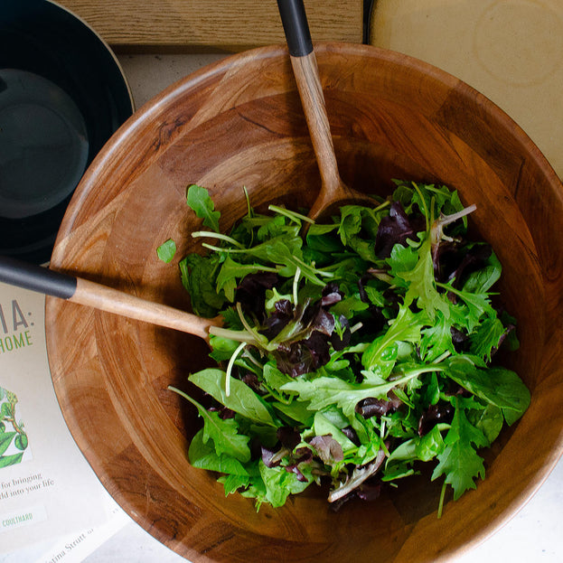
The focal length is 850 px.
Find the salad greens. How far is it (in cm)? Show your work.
Pixel: (350, 347)
Endpoints: (171, 388), (515, 336)
Size in pixels = √((515 - 171)² + (388 - 336)²) = 348 px
Actual size ≈ 24.4 cm
Distance from the camera = focal length · actual size / size in pixels = 850 · 24.4 / 348 = 59.6 cm
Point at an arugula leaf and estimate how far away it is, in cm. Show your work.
Pixel: (461, 455)
Endpoints: (455, 500), (463, 409)
Size in pixels = √((463 - 455)² + (500 - 409)²) = 91 px
Actual size ≈ 6.2 cm
Distance from the camera = focal length · actual size / size in pixels = 850 · 6.2 / 91 = 57.9 cm
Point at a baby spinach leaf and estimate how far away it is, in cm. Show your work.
Pixel: (211, 457)
Endpoints: (190, 445), (247, 474)
Size in pixels = √((247 - 190)² + (474 - 445)²) = 64 px
Actual size ≈ 4.6 cm
Distance from the camera = focal length · actual size / size in pixels = 850 · 4.6 / 64 = 61.1 cm
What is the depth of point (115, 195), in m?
0.594
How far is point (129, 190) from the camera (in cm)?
60.0
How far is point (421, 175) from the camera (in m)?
0.624
